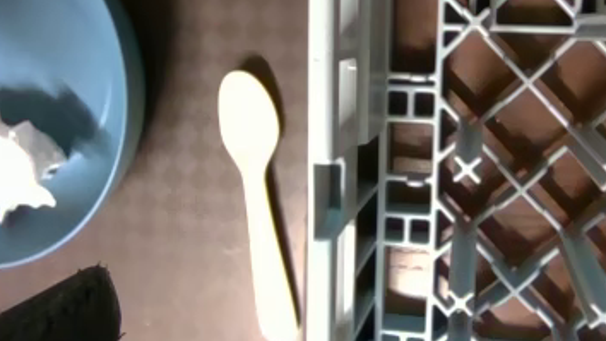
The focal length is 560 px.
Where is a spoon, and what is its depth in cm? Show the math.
Pixel: (245, 105)
Endpoints: (244, 72), (269, 339)
Size in the image = √((269 − 244)² + (339 − 72)²) = 268 px
Physical size ≈ 15.8 cm
Depth = focal length × physical size ÷ size in the image = 560 × 15.8 ÷ 268 = 33.0 cm
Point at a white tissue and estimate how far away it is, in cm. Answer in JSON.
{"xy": [2, 160], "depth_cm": 30.6}
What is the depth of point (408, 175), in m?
0.29
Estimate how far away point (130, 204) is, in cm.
33.6
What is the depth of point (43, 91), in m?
0.33
